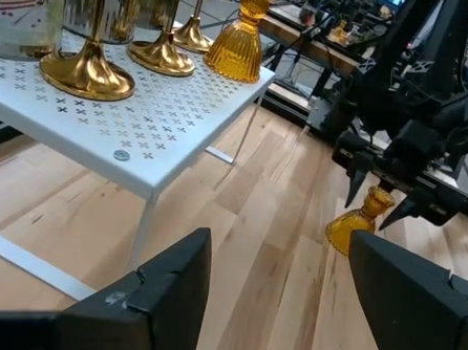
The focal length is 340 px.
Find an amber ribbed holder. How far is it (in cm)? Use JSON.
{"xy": [357, 220], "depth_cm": 48.3}
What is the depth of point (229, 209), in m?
0.462
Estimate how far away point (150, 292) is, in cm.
6.5
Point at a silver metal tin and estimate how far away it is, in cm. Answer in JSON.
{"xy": [9, 29], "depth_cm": 23.0}
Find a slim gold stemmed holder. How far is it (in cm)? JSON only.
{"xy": [82, 73], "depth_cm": 24.7}
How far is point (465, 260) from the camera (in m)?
0.610
